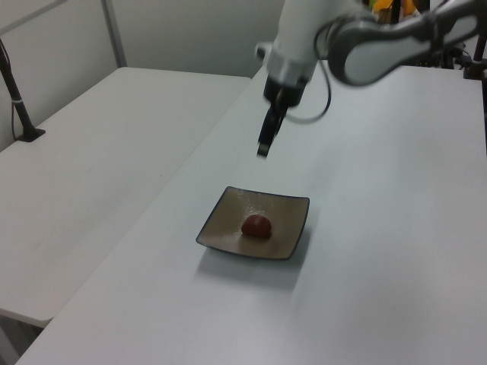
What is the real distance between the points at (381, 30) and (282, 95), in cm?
22.0
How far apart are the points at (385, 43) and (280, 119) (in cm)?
26.2
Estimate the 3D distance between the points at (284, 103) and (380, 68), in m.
0.20
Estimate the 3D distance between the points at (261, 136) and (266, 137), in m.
0.02
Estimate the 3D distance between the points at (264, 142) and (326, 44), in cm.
21.1
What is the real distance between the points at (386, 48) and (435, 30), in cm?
7.7
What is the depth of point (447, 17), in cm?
69.9
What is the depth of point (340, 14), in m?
0.78
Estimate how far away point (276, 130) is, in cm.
90.9
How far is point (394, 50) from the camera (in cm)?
71.6
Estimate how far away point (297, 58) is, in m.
0.81
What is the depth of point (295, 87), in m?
0.86
